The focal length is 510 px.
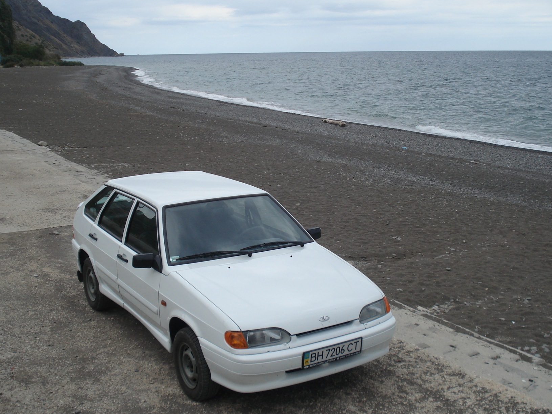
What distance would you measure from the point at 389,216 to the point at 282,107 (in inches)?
1026

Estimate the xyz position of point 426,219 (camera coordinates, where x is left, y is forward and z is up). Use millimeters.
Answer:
(-2644, 8847, -217)

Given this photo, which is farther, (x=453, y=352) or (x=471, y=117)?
(x=471, y=117)

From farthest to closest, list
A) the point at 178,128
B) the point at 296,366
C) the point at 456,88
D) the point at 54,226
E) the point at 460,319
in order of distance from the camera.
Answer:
the point at 456,88 > the point at 178,128 > the point at 54,226 > the point at 460,319 > the point at 296,366

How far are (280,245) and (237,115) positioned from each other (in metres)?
22.5

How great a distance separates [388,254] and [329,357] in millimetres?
3813

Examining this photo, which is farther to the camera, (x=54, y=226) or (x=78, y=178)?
(x=78, y=178)

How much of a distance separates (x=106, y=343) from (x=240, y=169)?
26.5 feet

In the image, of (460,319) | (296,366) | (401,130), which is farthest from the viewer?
(401,130)

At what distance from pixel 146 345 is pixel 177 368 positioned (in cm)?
79

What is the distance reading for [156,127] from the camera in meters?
18.6

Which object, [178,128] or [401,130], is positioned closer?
[178,128]

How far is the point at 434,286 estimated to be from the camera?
6077 millimetres

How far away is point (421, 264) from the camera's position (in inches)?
266

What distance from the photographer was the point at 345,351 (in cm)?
356

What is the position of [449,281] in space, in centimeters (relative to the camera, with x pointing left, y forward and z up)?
(-215, 623, -92)

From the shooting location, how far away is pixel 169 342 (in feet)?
12.8

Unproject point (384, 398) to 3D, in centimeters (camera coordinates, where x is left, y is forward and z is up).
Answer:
(-80, 375, -142)

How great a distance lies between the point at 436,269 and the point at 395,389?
120 inches

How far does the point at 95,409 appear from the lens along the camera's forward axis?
11.9ft

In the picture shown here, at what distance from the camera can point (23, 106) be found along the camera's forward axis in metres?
23.0

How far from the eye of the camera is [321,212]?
907cm

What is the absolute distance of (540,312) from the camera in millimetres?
5463
